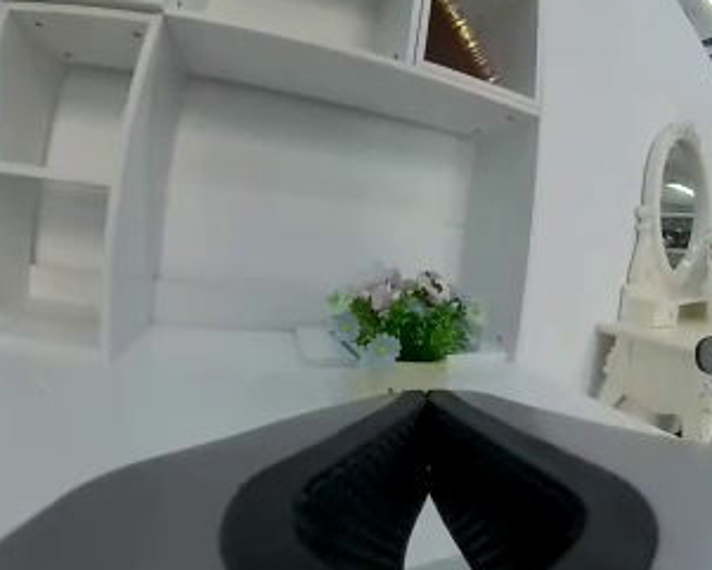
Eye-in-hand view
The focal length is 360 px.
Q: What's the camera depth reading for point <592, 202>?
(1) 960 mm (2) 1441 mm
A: 1
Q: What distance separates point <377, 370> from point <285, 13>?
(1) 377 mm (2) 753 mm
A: 2
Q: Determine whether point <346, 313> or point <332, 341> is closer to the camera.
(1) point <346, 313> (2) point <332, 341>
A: 1
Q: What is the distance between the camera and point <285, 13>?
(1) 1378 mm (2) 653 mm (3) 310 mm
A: 2
